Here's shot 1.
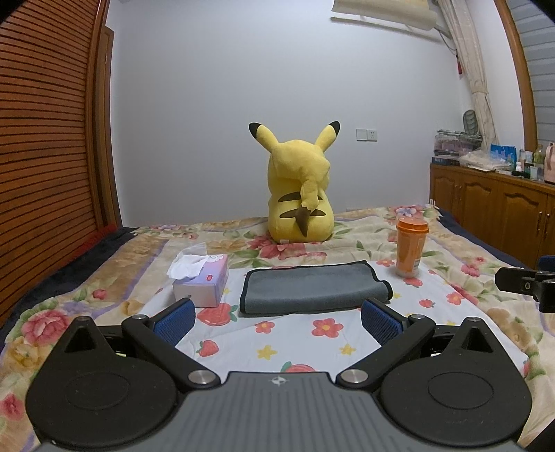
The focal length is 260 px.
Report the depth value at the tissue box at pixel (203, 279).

Close to 50.1 cm.

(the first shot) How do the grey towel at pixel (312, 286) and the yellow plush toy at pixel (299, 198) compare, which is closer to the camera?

The grey towel, it seems.

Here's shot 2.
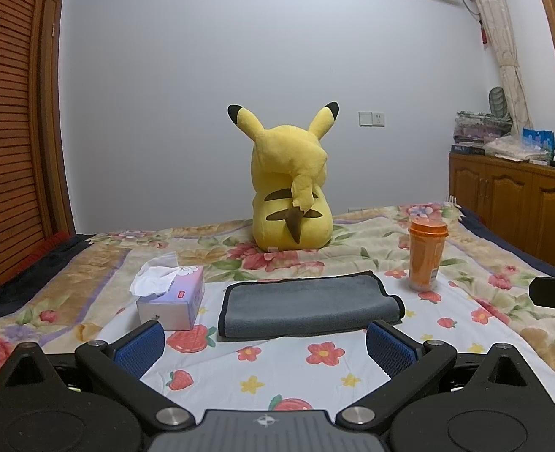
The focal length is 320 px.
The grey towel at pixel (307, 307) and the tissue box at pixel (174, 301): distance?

About 22.5 cm apart.

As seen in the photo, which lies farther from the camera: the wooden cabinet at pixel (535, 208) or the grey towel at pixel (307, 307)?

The wooden cabinet is further away.

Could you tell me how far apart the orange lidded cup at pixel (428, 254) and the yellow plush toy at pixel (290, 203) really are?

It comes to 41.9 cm.

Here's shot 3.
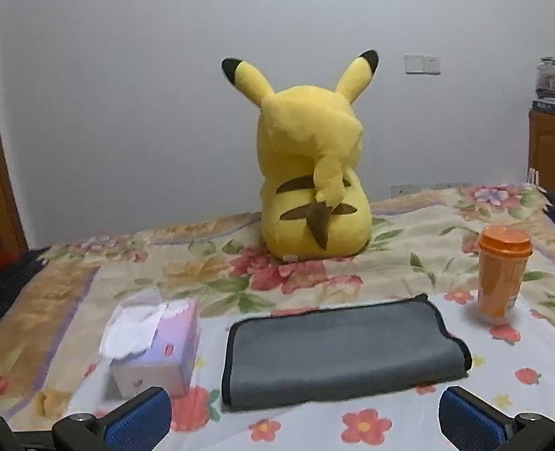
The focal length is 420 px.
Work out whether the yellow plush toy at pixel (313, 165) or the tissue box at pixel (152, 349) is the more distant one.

That's the yellow plush toy.

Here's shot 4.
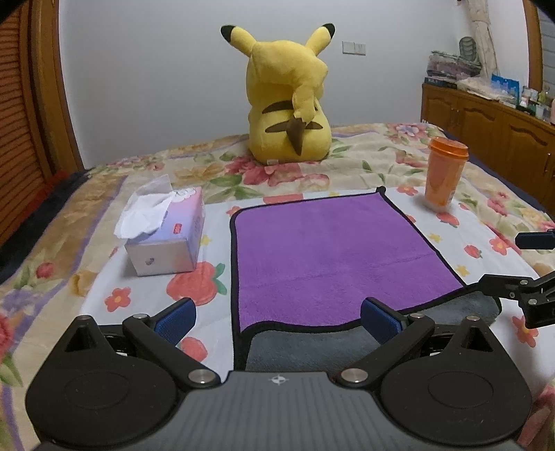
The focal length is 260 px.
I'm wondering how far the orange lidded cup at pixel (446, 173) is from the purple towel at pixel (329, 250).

Just about 27.3 cm.

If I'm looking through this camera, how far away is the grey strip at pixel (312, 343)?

I'd estimate 22.6 cm.

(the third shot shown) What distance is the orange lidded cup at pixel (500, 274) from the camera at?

That's 52.7 cm.

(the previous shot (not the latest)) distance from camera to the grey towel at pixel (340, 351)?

It's 52.1 cm away.

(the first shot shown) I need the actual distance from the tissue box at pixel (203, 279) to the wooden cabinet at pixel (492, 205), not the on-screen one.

They're about 166.9 cm apart.

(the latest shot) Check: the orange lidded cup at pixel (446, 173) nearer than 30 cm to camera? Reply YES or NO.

NO.

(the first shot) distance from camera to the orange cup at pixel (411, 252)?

It's roughly 56.6 cm from the lens.

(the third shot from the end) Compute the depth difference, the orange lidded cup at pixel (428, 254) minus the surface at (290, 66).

Approximately -118.3 cm.

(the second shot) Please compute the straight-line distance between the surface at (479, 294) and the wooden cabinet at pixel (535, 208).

Roughly 107.0 cm.

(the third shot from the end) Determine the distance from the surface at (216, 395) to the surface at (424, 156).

That's roughly 205.8 cm.

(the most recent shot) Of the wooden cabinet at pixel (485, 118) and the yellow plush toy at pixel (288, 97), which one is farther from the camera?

The more distant is the wooden cabinet.

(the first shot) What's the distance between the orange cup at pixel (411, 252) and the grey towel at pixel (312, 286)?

Roughly 25.5 cm.

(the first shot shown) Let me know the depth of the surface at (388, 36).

About 150.8 cm.

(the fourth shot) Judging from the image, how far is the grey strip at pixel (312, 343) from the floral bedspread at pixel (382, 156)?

They're about 68.6 cm apart.

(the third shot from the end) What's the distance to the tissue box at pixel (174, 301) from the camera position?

Depth: 48.0 cm.

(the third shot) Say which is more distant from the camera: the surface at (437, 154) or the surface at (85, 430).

It would be the surface at (437, 154).

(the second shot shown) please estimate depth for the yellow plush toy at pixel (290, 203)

Close to 87.4 cm.

